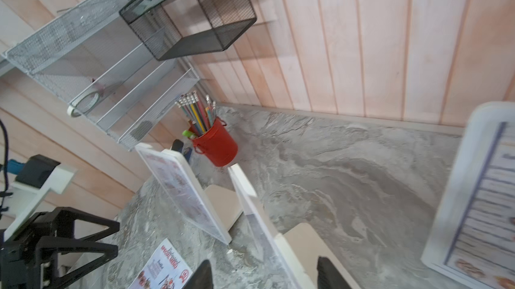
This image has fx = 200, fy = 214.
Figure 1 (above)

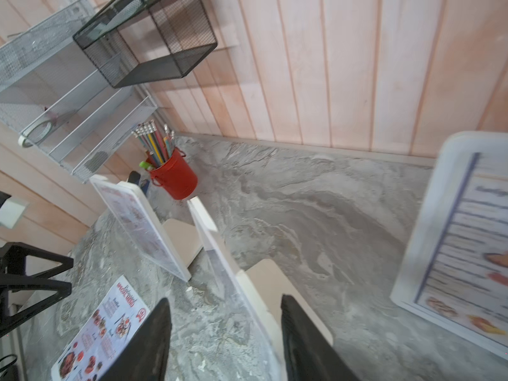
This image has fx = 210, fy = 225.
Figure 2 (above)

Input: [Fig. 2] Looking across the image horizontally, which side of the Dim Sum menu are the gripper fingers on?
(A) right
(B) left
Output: B
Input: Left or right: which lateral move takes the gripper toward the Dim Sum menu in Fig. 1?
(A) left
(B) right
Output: B
